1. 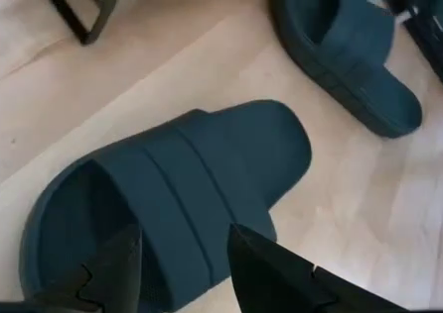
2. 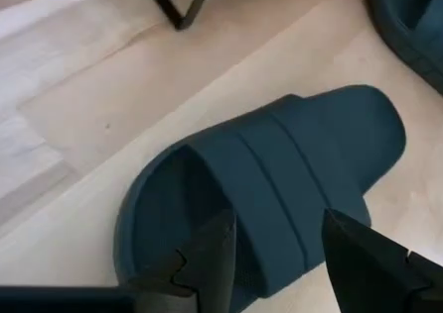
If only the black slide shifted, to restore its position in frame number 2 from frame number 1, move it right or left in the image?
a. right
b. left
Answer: a. right
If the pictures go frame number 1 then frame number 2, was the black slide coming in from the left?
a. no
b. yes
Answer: b. yes
